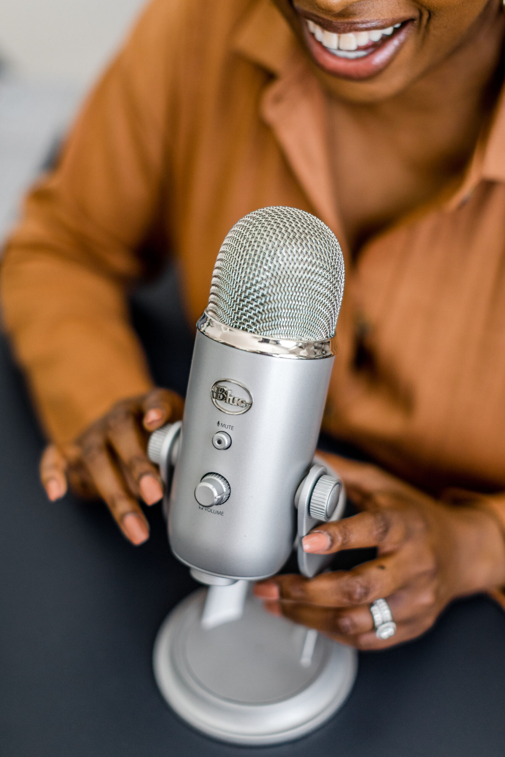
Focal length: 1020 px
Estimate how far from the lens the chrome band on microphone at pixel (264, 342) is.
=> Approximately 52.6 cm.
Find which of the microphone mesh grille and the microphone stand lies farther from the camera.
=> The microphone stand, by depth.
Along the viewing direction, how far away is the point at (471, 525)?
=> Depth: 72.7 cm.
